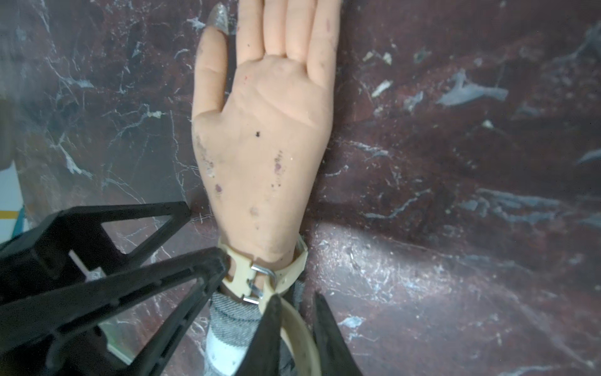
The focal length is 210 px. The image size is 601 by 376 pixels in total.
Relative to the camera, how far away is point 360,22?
0.377ft

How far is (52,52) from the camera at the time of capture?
0.859 ft

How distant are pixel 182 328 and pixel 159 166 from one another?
0.153 m

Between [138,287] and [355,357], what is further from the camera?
[355,357]

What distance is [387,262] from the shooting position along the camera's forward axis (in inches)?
5.06

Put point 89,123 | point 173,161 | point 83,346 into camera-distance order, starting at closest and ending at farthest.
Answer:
1. point 83,346
2. point 173,161
3. point 89,123

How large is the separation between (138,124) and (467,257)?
282mm

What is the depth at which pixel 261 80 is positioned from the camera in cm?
10.8

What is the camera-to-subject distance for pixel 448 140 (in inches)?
4.19

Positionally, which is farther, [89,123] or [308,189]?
[89,123]

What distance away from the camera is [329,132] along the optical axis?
0.356ft

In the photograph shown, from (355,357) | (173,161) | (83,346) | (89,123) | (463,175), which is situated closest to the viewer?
(83,346)

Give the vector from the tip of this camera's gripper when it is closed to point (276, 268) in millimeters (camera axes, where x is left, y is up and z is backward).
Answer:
(11, 7, -23)

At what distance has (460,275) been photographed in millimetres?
113

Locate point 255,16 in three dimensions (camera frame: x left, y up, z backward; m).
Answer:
(0.022, 0.086, -0.115)

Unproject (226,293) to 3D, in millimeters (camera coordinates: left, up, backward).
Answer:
(40, -58, -122)

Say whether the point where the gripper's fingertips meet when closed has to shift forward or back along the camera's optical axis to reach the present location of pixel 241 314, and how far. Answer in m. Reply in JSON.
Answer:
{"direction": "forward", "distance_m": 0.021}

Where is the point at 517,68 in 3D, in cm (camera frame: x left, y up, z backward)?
(-9.7, 4.7, -9.2)

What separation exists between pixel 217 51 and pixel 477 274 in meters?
0.182

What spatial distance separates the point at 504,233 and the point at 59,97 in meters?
0.462

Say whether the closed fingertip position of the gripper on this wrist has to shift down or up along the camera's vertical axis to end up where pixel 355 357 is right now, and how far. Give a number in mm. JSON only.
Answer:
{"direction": "down", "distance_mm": 62}

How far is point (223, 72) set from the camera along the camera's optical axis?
0.412ft

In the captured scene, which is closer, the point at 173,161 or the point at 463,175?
the point at 463,175

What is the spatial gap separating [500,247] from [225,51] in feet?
0.584

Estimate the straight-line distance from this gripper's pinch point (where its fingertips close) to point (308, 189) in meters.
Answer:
0.052

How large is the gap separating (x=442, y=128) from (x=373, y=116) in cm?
3.4

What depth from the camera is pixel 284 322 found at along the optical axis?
3.77 inches
